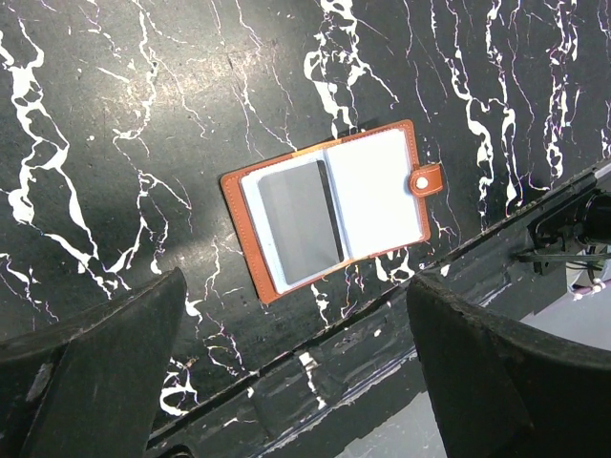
Between point [277, 318] and point [302, 13], how far is it? [centimetres] Roughly is fine. Format: JSON
Answer:
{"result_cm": 23}
Between point [410, 234] and point [352, 150], how far is it? [centimetres] Roughly is fine. Format: JSON
Answer:
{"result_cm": 8}
Between point [28, 72] and point [320, 412], how far is it? [centimetres] Roughly is fine. Format: JSON
Answer:
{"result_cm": 34}
How far off is point [410, 234] from whoever took this picture? [centimetres] Roughly is fine. Format: JSON
Answer:
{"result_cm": 31}
